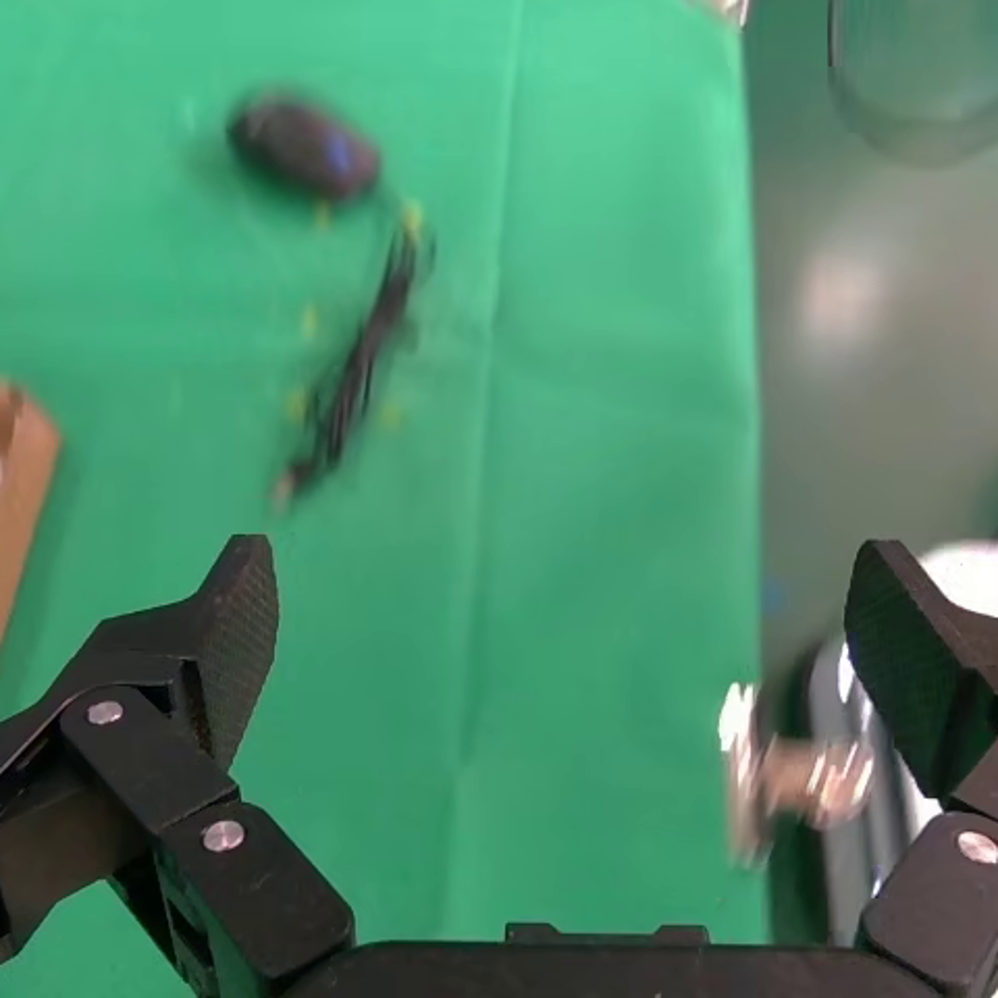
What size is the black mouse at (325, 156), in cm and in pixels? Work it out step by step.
True size ≈ 10.6 cm
Edge pixels: (238, 112), (377, 182)
Size in the image = √((377 - 238)² + (182 - 112)²) = 156 px
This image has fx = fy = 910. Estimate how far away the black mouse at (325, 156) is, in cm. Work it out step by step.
Depth = focal length × true size / size in the image = 910 × 10.6 / 156 = 61.8 cm
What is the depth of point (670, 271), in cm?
60.2
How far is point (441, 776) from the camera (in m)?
0.448
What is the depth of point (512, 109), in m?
0.668
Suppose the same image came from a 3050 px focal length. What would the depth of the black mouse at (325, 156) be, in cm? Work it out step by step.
Depth = focal length × true size / size in the image = 3050 × 10.6 / 156 = 207.2 cm
